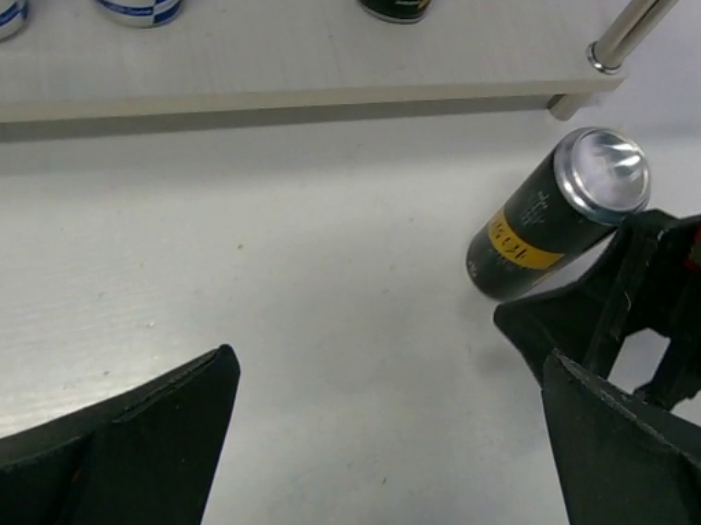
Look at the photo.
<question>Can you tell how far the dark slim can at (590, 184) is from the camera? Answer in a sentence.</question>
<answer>The dark slim can at (590, 184) sits about 26.4 cm away.</answer>
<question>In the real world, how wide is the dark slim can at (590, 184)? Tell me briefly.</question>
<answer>Somewhere near 5.2 cm.</answer>
